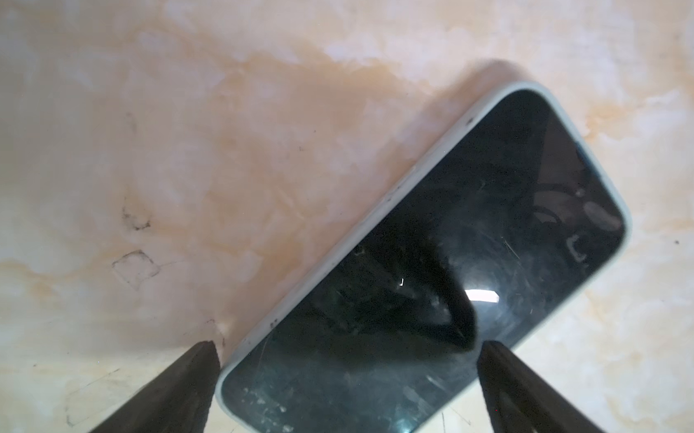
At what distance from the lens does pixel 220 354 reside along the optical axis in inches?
4.32

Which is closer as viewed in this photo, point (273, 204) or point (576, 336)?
point (273, 204)

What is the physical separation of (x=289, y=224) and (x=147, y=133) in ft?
0.17

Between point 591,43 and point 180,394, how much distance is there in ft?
0.52

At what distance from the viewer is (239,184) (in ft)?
0.30

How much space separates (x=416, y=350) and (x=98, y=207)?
11.9 centimetres

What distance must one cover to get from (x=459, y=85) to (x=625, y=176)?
7.5cm

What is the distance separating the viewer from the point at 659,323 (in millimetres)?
125

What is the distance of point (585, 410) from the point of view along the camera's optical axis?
135 mm

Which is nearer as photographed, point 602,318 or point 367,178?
point 367,178

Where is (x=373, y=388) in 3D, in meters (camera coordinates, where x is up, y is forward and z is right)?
(-0.061, 0.109, 0.010)

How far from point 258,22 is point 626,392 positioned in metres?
0.21

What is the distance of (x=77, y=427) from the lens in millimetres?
112

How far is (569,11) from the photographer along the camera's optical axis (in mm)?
86

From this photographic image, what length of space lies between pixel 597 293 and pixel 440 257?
0.254 feet

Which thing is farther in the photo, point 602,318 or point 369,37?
point 602,318

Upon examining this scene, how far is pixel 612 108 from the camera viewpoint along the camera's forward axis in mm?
96

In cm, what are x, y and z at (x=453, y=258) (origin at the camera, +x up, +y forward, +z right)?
(-1.4, 9.7, 3.7)

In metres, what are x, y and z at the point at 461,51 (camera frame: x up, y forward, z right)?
(0.050, 0.087, 0.037)

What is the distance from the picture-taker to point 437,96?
3.55 inches

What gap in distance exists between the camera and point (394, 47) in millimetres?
85
